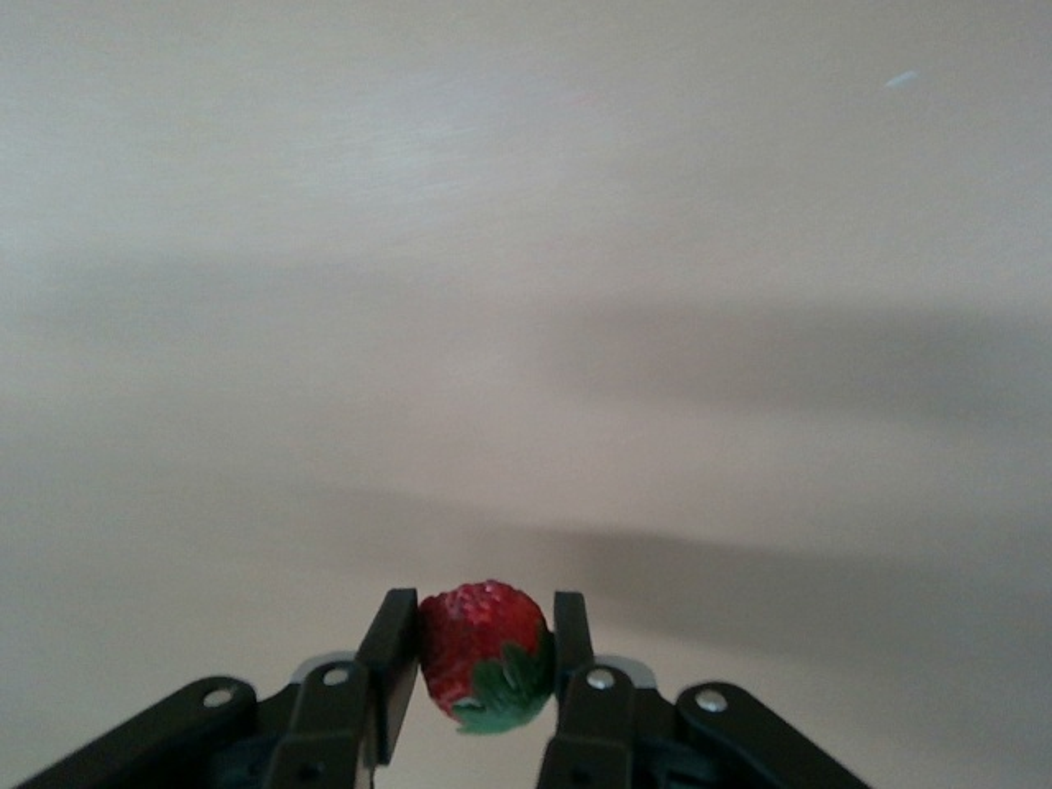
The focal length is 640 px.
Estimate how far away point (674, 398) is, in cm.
19.9
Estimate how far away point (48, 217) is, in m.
0.230
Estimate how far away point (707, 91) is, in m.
0.178
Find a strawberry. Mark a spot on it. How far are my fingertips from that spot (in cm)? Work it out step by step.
Where the fingertips would meet: at (488, 628), depth ~ 16.4 cm
Strawberry: at (482, 651), depth ~ 13.7 cm
Ahead = object depth - fingertip depth = 13.7 - 16.4 = -2.7 cm
Right of the fingertips ~ 0.0 cm
Down from the fingertips ~ -0.5 cm
Distance = sqrt(ahead**2 + right**2 + down**2) = sqrt((-2.7)**2 + 0.0**2 + (-0.5)**2) = 2.7 cm
